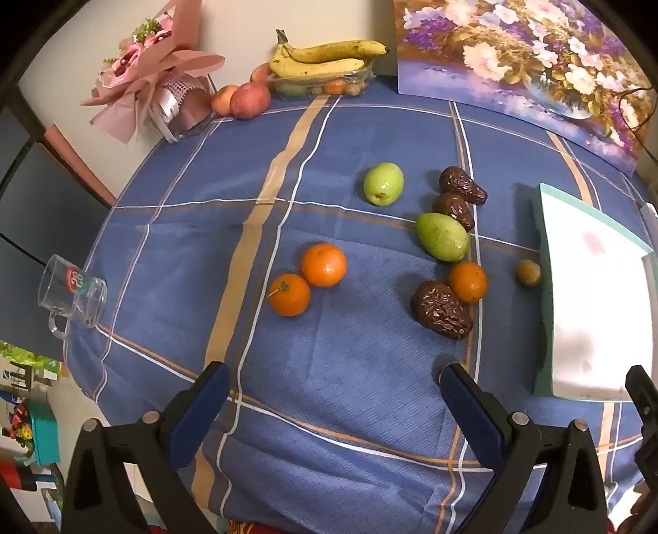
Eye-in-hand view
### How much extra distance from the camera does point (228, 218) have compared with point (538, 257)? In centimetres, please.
7.5

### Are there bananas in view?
Yes, there are.

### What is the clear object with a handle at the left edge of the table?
It is a glass mug.

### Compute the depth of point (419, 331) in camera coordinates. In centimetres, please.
19.7

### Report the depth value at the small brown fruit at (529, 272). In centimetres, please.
18.0

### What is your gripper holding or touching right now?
My grippers are open and not holding anything.

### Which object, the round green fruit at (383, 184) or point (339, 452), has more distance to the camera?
round green fruit at (383, 184)

